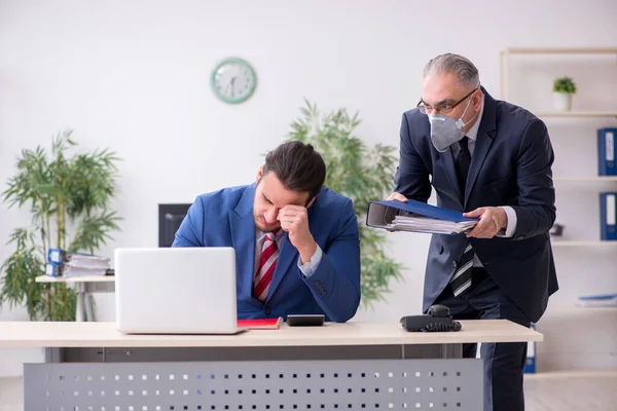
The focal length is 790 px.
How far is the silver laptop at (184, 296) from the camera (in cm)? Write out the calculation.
Endpoints: (114, 290), (236, 291)
Actual size: about 32.6 cm
Size in the image = sqrt((236 - 114)^2 + (291 - 290)^2) = 122 px
Depth = focal length * actual size / size in the image = 790 * 32.6 / 122 = 211.1 cm
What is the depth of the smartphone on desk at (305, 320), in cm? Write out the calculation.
Endpoints: (286, 320), (325, 320)
Actual size: about 11.9 cm
Size in the image = 325 - 286 = 39 px
Depth = focal length * actual size / size in the image = 790 * 11.9 / 39 = 241.1 cm
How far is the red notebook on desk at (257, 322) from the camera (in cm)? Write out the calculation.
Endpoints: (237, 325), (282, 323)
Actual size: about 13.6 cm
Size in the image = sqrt((282 - 237)^2 + (325 - 323)^2) = 45 px
Depth = focal length * actual size / size in the image = 790 * 13.6 / 45 = 238.8 cm
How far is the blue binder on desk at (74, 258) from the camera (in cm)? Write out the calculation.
Endpoints: (47, 254), (108, 263)
Actual size: about 40.3 cm
Size in the image = sqrt((108 - 47)^2 + (263 - 254)^2) = 62 px
Depth = focal length * actual size / size in the image = 790 * 40.3 / 62 = 513.5 cm
